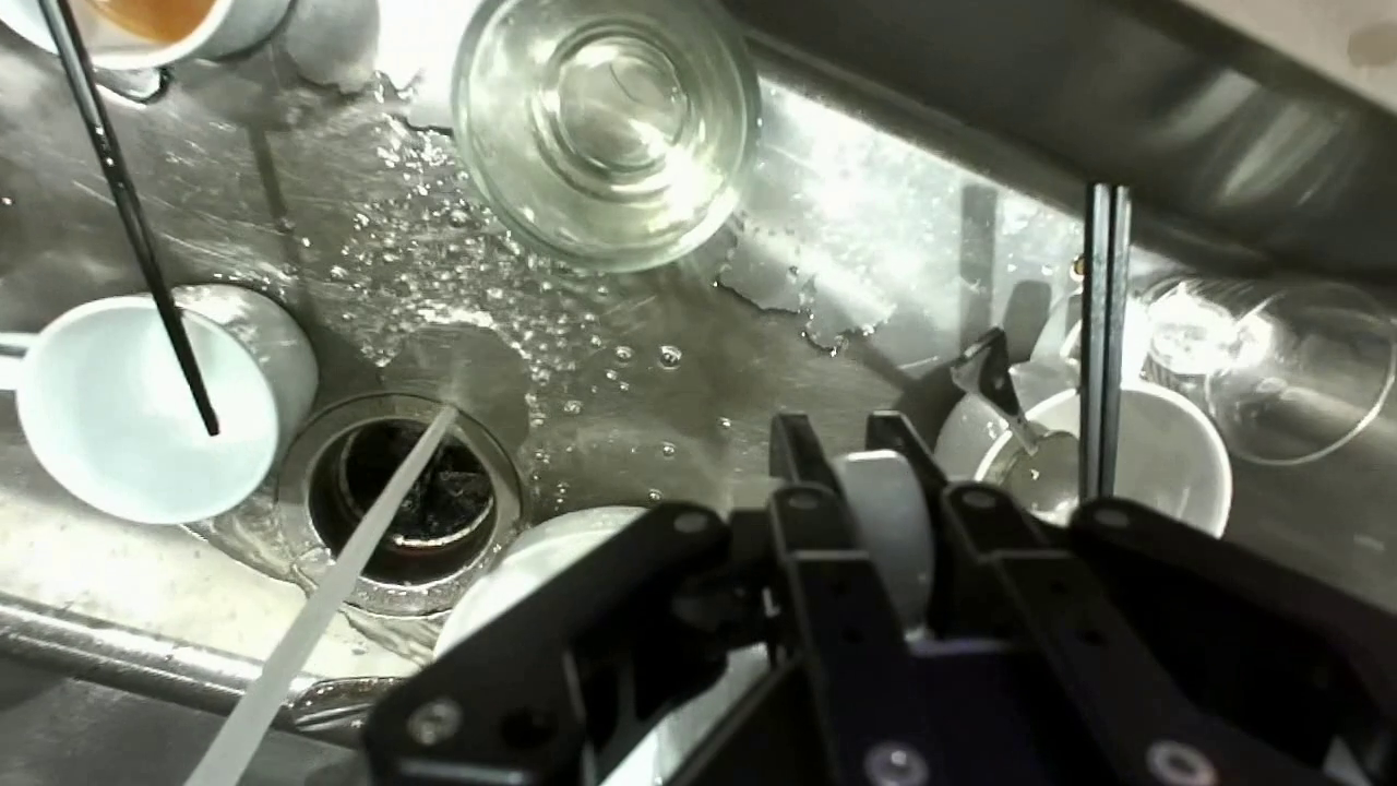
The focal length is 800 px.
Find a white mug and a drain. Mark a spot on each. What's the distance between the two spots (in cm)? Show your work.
White mug: at (123, 445), depth ≈ 30.0 cm
Drain: at (458, 511), depth ≈ 40.7 cm
Difference in the image plane ≈ 10.1 cm
Depth difference = 40.7 − 30.0 = 10.7 cm
Distance = √(difference in the image plane² + depth difference²) = √(10.1² + 10.7²) = 14.7 cm
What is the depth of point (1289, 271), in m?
0.36
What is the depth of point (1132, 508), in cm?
12.2
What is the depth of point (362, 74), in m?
0.33
